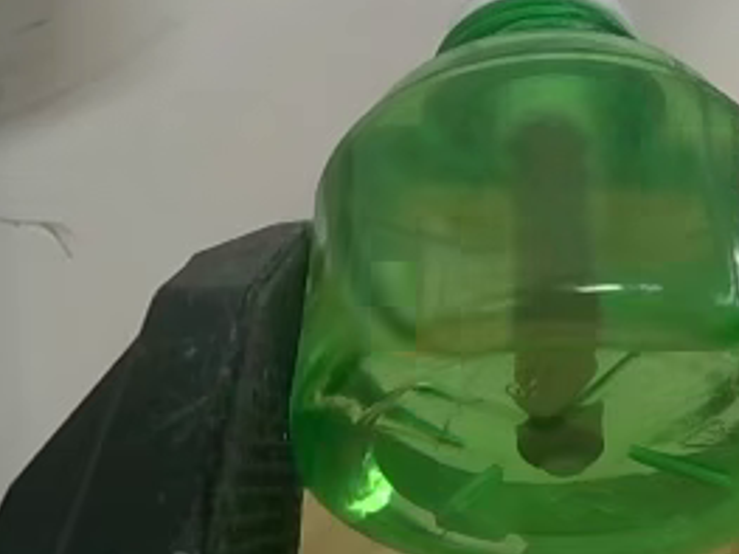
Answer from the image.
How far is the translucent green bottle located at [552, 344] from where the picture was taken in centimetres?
7.6 centimetres
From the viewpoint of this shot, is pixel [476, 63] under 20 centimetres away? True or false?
true
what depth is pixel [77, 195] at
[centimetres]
24.1 centimetres
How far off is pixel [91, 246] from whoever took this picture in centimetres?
25.0 centimetres
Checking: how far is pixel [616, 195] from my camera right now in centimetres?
8.1 centimetres
